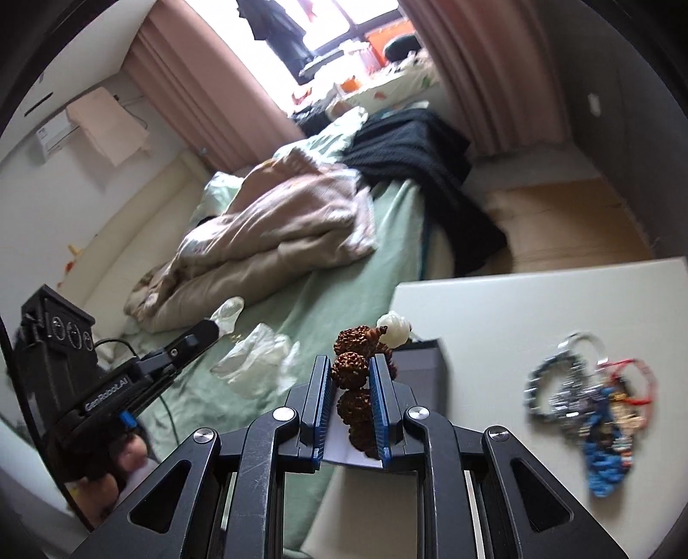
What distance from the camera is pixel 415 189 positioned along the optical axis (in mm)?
565

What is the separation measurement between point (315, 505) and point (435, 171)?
2.413 ft

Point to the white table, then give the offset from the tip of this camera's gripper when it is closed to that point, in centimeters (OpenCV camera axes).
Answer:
[516, 301], offset (18.5, -3.0, 12.0)

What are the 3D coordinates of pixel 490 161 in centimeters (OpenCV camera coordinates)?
(80.9, -75.8, 120.0)

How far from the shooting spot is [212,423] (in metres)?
0.372

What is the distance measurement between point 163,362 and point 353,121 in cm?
128.9

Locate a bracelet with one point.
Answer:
(351, 374)

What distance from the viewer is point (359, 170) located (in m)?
0.614

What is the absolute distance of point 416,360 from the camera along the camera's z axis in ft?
0.709

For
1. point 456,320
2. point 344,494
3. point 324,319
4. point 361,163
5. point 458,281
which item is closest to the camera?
point 344,494

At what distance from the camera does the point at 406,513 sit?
0.170m

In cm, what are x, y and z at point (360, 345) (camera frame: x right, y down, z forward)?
(0.8, 2.8, 15.0)

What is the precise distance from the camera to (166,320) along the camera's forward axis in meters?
0.756

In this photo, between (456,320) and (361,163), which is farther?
(361,163)

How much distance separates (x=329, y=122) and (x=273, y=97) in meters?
0.452

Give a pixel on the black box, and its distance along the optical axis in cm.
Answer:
(419, 366), 21.0 cm

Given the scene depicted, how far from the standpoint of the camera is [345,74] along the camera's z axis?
1.661 m

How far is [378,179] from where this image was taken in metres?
0.604

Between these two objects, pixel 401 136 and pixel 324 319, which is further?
pixel 401 136

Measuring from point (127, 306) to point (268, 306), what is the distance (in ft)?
4.445
